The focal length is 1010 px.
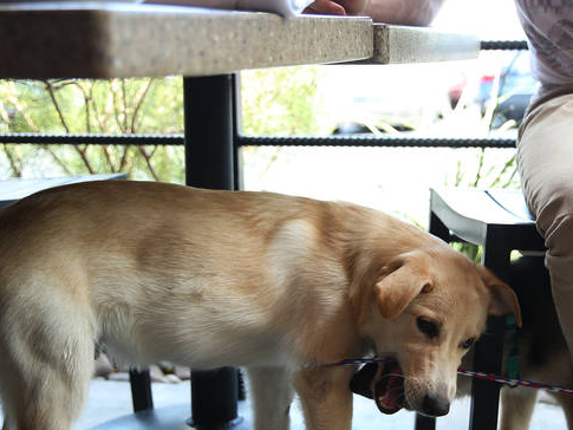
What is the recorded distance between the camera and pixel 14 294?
1.48 m

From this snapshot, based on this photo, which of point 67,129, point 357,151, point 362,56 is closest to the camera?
point 362,56

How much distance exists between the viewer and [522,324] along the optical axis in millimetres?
1855

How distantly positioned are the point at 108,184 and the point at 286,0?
0.67m

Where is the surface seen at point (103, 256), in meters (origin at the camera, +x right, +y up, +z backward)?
(-0.27, -0.06, -1.57)

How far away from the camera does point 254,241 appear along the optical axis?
1669 millimetres

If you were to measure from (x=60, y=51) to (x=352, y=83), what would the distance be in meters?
4.84

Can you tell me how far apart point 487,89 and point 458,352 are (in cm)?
318

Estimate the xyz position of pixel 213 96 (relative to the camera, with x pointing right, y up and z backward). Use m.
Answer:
(-0.15, 0.25, -2.17)

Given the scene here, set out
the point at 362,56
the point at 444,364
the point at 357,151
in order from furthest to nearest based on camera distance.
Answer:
the point at 357,151 → the point at 444,364 → the point at 362,56

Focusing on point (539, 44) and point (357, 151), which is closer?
point (539, 44)

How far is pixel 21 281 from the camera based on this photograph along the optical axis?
1.48 m

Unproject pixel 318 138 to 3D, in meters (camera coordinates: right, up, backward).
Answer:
(0.08, 0.20, -2.65)

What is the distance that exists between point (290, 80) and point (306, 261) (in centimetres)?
286

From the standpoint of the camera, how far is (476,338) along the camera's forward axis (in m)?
1.71

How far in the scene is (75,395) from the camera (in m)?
1.52

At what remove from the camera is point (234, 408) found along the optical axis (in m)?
2.33

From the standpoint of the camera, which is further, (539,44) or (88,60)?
(539,44)

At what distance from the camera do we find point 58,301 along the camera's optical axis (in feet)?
4.91

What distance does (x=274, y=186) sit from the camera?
4.82m

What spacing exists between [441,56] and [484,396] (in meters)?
0.62

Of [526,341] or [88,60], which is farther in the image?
[526,341]

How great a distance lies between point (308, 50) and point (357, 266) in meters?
0.61
